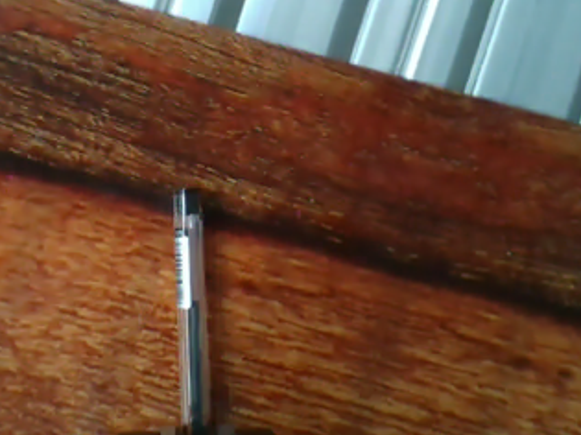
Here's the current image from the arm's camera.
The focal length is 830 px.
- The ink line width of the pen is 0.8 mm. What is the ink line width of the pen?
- 0.8 mm
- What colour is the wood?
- The wood is reddish-brown.
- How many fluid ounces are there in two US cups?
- There are 16 US fluid ounces in two US cups.
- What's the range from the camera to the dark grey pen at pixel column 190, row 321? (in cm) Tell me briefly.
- Looks like 26.0 cm.
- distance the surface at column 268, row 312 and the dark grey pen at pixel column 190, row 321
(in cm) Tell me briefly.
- ~2.5 cm
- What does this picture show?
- It shows a pen lying on a reddish-brown wooden surface, with a pale ridged surface beyond it.
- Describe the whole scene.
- A clear pen with a dark end and a white label with a barcode lies on a reddish-brown wooden surface. A raised or separate band of wood runs diagonally above it, with a dark line along its lower edge. At the top, a pale grey ridged surface is partly visible.
